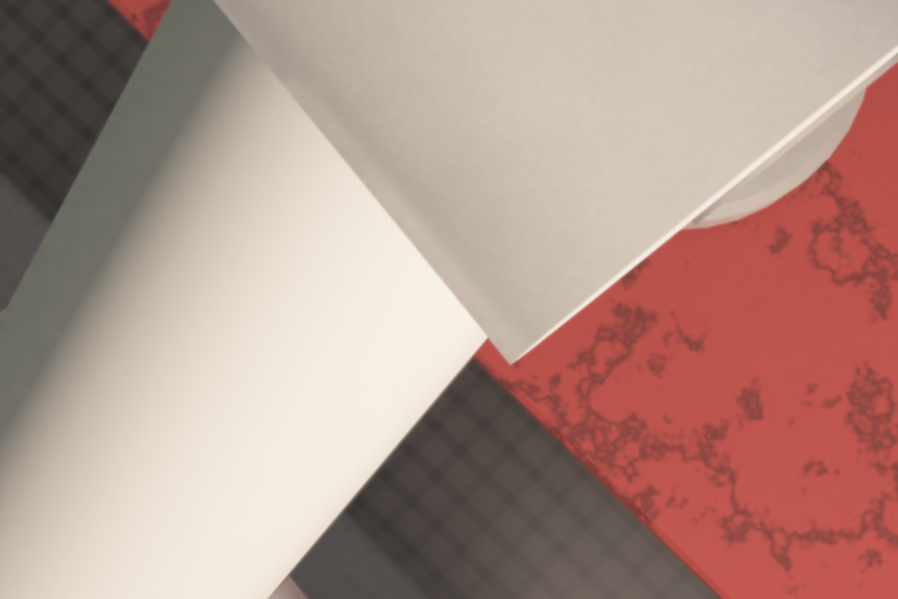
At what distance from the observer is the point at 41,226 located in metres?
1.495

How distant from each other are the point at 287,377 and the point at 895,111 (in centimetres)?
44.9

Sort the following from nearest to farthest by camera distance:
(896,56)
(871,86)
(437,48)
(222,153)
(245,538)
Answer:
(437,48), (222,153), (245,538), (896,56), (871,86)

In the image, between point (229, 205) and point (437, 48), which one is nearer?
point (437, 48)

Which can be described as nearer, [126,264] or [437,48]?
[437,48]

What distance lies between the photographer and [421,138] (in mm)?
277

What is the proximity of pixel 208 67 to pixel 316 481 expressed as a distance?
86 mm

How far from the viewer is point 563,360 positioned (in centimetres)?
74.3

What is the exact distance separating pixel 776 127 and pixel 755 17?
0.013 metres

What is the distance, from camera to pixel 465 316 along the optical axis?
1.100 feet

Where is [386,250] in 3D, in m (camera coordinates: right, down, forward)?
(-0.009, -0.007, 0.316)

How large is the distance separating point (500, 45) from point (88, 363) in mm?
122

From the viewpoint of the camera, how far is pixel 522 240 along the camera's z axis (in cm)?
27.4

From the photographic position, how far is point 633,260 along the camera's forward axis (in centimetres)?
26.4

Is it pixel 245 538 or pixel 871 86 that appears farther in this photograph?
pixel 871 86

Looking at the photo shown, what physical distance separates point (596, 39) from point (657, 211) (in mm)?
21

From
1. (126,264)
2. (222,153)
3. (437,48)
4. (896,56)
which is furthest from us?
(896,56)

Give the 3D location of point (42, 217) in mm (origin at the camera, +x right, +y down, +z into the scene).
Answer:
(-287, -58, 1572)

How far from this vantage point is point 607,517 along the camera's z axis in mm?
1599

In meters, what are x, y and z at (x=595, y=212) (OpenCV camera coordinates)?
(0.017, -0.010, 0.264)

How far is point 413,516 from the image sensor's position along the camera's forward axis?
1598mm

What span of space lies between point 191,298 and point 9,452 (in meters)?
0.069

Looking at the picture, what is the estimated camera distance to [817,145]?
71.2 cm
